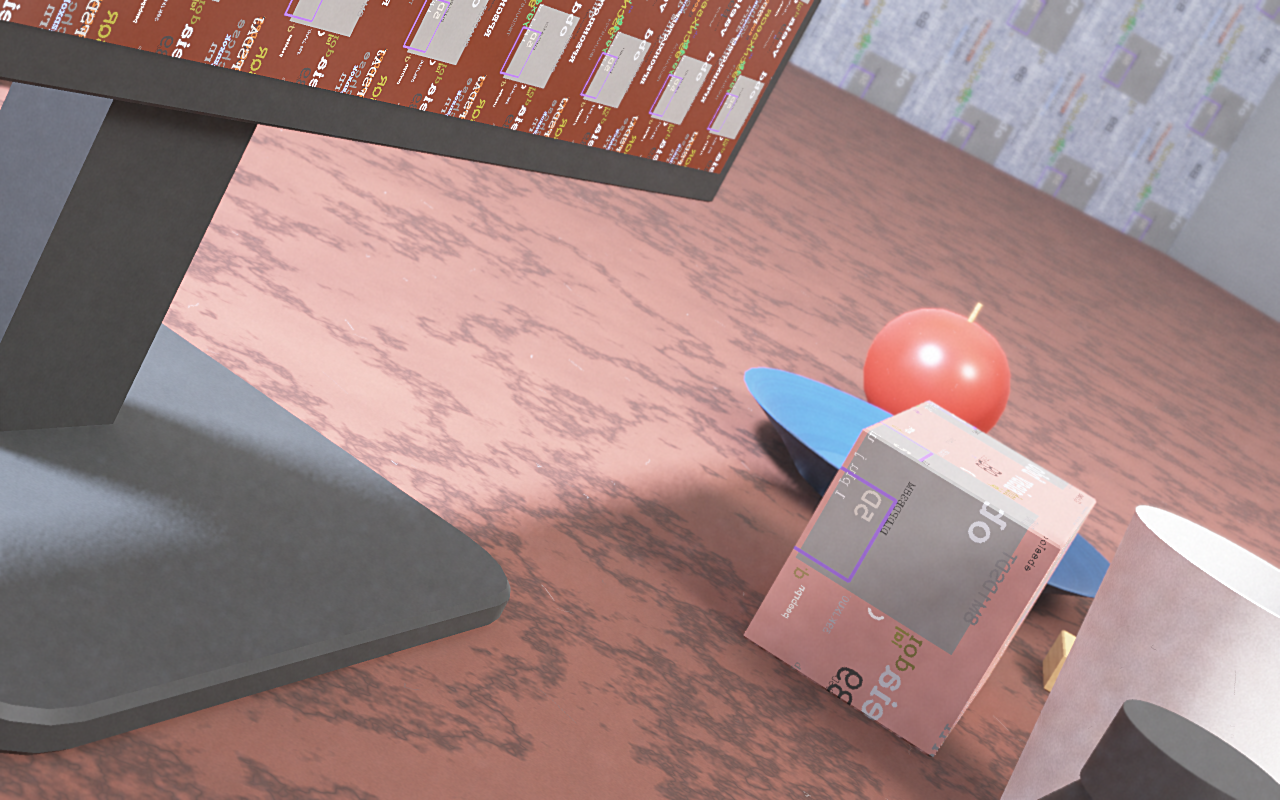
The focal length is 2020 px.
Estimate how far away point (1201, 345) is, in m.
2.776
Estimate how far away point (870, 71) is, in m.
4.501
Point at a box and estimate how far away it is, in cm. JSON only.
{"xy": [918, 571], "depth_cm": 60.3}
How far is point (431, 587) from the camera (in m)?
0.502
